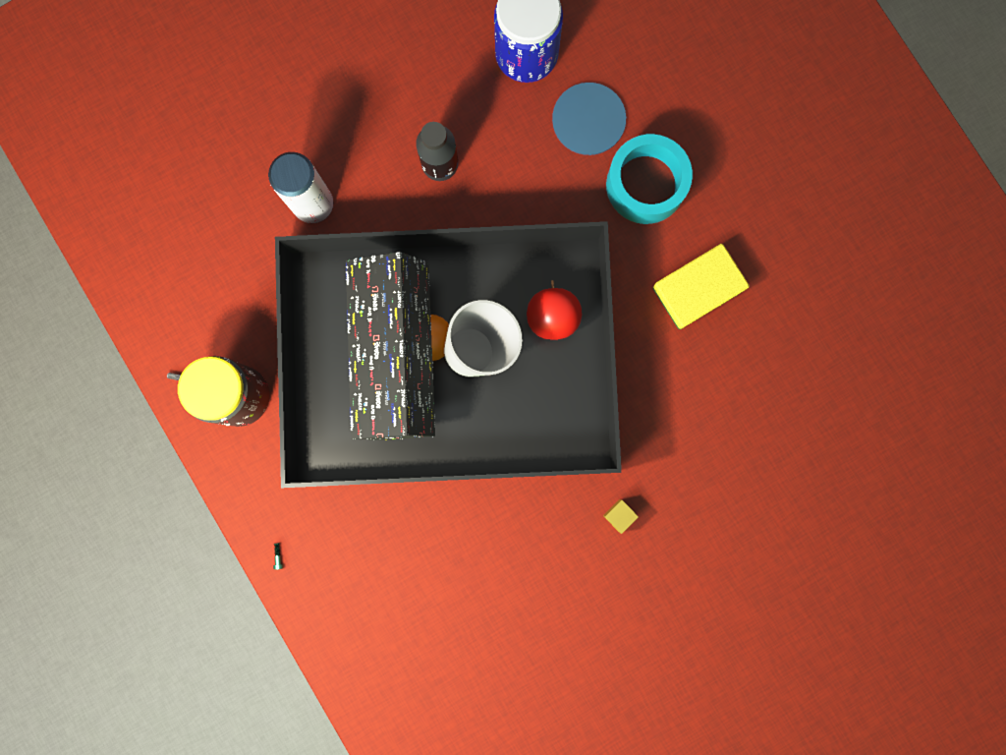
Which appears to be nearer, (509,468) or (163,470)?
(509,468)

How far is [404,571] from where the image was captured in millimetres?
1239

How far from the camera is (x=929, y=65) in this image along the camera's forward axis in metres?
2.179

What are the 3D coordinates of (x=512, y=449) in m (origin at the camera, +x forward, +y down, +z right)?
(1.249, 0.090, 0.012)

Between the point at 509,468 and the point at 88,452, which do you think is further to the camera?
the point at 88,452

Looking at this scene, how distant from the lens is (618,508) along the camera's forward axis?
3.990ft

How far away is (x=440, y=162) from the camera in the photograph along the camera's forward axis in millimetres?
1208

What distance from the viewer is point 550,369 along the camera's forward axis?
49.51 inches

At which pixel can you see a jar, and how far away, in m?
(528, 37), 1.167 m

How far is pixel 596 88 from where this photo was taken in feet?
4.227

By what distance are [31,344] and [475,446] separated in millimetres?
1323

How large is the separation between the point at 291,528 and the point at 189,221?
0.412 m

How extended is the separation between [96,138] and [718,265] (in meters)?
0.811

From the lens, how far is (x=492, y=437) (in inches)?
49.22

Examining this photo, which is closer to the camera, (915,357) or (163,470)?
(915,357)

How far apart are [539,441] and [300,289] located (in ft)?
1.178

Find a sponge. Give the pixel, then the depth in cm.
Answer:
(700, 286), 124.1 cm

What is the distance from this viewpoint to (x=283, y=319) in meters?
1.206

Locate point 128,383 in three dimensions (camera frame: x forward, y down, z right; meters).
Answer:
(2.126, 0.014, -0.796)
